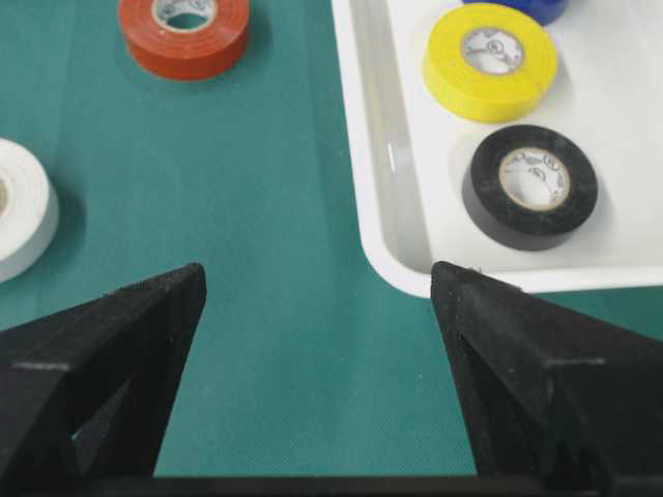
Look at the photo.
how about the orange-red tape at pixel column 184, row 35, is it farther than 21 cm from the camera Yes.
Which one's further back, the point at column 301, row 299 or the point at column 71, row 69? Farther: the point at column 71, row 69
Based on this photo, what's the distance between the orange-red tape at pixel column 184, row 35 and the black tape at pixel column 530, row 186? 20.6 cm or so.
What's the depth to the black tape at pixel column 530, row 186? Looks like 35.8 cm.
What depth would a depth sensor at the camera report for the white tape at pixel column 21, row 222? Looks like 31.5 cm.
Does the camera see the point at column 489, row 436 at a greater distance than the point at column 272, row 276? No.
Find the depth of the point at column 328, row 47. Estimated at 39.8 cm.
